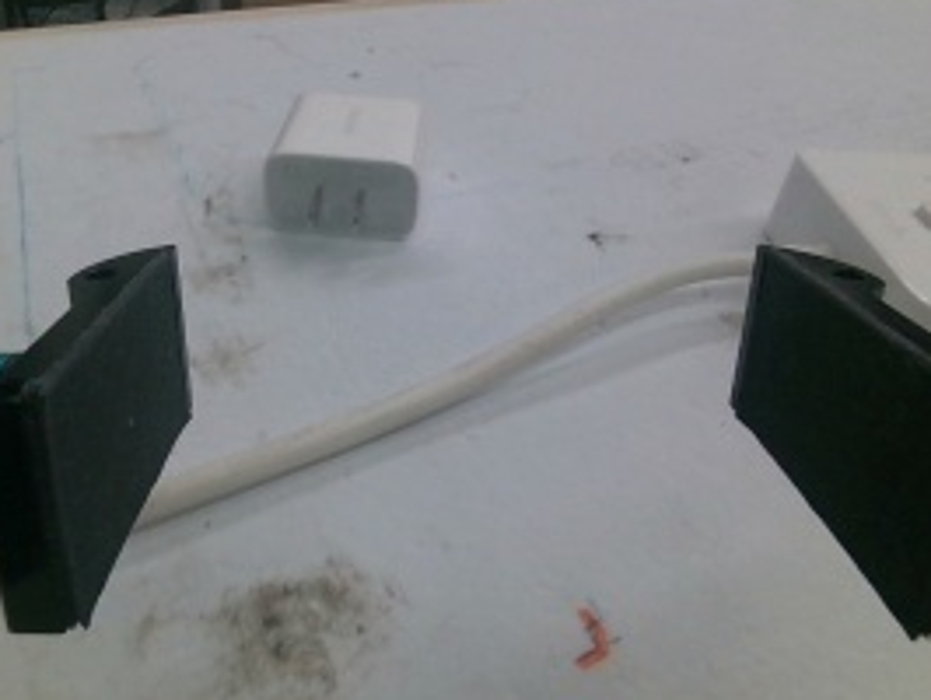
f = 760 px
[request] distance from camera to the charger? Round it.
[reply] About 0.23 m
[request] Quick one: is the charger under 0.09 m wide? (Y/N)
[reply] Y
